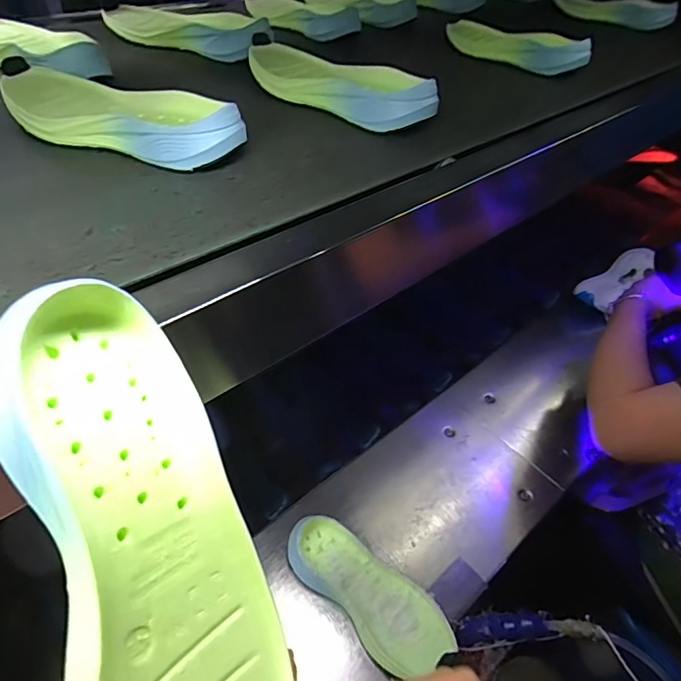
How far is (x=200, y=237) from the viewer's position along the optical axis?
384 millimetres

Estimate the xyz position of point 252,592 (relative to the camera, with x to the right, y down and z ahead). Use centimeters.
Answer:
(-4.8, 13.9, 26.5)

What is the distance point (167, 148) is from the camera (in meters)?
0.453

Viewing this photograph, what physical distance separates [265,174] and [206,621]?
37.6cm

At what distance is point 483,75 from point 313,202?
1.701 feet

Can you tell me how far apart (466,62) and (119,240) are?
2.287ft

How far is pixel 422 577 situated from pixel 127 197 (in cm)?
55.1

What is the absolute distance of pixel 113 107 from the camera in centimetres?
50.7

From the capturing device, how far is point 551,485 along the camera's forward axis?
715 millimetres

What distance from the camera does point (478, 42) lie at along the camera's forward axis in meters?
0.808

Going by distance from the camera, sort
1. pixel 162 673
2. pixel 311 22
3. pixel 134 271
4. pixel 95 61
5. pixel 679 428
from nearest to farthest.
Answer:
pixel 162 673 → pixel 134 271 → pixel 679 428 → pixel 95 61 → pixel 311 22

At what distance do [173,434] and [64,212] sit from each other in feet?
0.850

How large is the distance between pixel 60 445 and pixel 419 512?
0.539m

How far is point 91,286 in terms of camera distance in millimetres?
237

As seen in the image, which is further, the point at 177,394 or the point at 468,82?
the point at 468,82

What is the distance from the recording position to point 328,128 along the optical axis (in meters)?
0.545

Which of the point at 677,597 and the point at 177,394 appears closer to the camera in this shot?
the point at 177,394

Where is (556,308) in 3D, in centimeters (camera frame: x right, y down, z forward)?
(46.5, -6.9, 103.5)

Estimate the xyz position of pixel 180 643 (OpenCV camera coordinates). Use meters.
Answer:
(-0.078, 0.148, 0.235)

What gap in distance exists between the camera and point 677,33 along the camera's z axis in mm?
927

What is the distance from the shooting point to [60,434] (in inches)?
8.85

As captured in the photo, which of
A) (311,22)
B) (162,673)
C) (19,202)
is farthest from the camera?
(311,22)

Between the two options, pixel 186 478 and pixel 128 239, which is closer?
pixel 186 478
